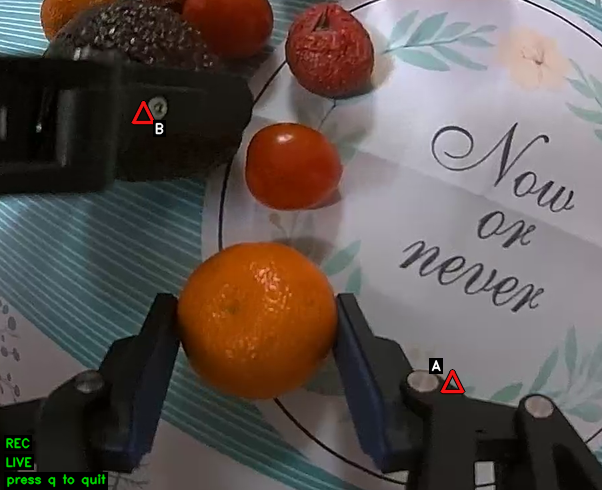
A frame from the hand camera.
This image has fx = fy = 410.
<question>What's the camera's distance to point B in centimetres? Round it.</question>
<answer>9 centimeters.</answer>
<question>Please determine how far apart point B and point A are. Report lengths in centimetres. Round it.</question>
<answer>12 centimeters.</answer>
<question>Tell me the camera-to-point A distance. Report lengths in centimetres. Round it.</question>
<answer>12 centimeters.</answer>
